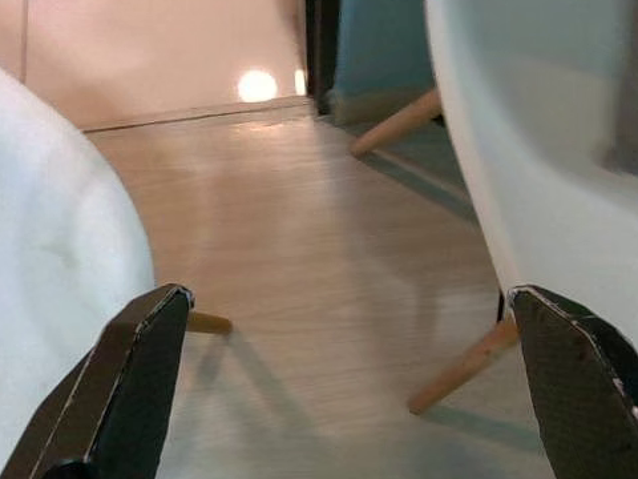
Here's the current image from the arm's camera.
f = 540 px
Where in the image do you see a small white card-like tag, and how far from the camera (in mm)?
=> I can't find the small white card-like tag in this picture.
Range to the wood floor @ [301, 262]? (in mm)
=> Maybe 801 mm.
